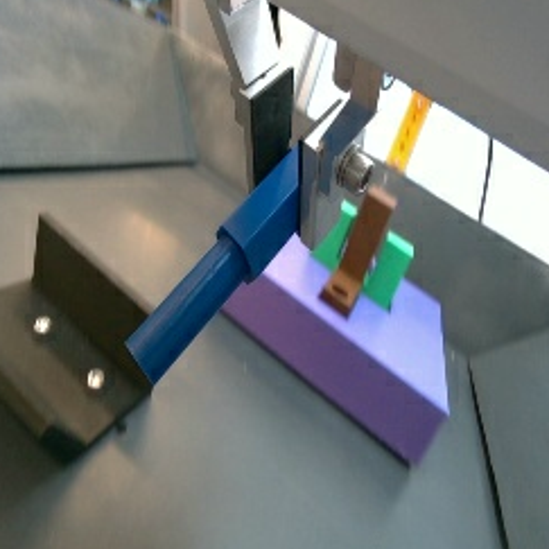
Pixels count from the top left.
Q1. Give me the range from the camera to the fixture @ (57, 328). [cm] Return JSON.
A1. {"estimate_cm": 24.5}

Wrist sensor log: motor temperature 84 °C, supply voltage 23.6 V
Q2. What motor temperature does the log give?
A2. The log gives a motor temperature of 84 °C.

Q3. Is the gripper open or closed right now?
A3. Closed on a blue part

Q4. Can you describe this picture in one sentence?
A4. A gripper holds a blue peg-like part above a grey surface, with a black bracket on the left and a purple block carrying green and brown pieces on the right.

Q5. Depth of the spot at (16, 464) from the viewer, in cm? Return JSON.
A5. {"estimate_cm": 18.1}

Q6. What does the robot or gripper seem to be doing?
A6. It seems to be moving a blue part it has grasped, perhaps to place or assemble it.

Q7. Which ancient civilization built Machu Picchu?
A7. Machu Picchu was built by the Inca in the 15th century.

